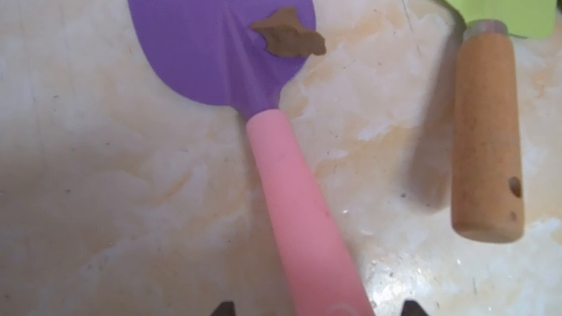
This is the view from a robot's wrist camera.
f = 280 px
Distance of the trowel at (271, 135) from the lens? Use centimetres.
Looks like 10.7 cm.
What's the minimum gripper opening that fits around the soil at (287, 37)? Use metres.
Around 0.018 m across.
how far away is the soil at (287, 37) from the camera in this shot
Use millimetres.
117 mm from the camera.
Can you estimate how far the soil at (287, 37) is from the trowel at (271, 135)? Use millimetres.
Just about 40 mm.
